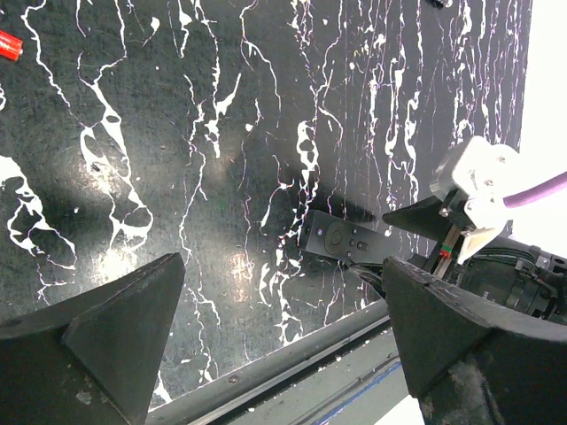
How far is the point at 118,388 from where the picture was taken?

9.4cm.

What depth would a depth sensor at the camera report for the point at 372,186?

37.5cm.

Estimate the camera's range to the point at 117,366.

9.3cm.

